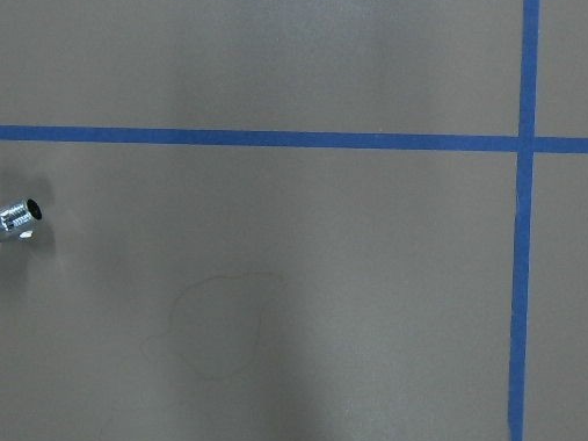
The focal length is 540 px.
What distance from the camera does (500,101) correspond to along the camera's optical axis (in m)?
0.35

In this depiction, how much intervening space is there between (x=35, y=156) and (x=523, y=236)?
333 mm

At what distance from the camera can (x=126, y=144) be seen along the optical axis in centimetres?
36.1

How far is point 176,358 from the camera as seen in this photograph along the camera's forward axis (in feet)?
1.20

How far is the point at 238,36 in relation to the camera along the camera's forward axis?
35.6cm

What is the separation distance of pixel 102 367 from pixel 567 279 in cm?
31.7

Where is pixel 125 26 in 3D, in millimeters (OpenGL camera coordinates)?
(-115, 133, -358)

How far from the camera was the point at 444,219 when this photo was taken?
1.169 feet

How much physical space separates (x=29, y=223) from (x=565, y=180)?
346 mm

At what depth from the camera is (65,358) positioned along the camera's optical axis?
0.37 m

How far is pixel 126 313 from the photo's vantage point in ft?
1.20

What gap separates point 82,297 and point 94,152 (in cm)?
10.0

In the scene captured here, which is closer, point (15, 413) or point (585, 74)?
point (585, 74)

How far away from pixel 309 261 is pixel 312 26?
0.517 ft

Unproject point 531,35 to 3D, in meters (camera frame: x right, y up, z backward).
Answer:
(0.155, 0.121, -0.349)

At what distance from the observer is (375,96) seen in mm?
354

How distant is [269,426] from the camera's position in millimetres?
366

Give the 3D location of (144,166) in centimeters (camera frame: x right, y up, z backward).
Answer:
(-10.2, 3.7, -36.1)

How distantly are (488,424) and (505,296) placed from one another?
0.279ft
